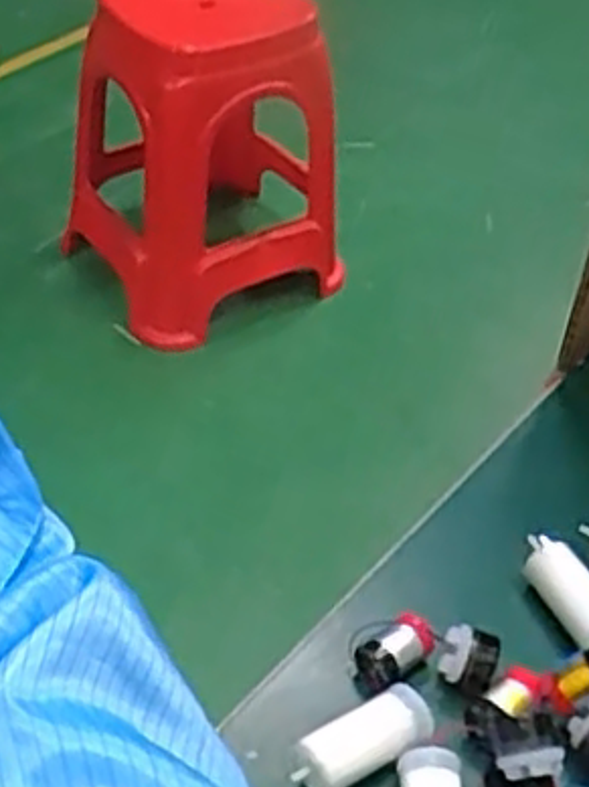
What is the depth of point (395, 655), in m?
0.42
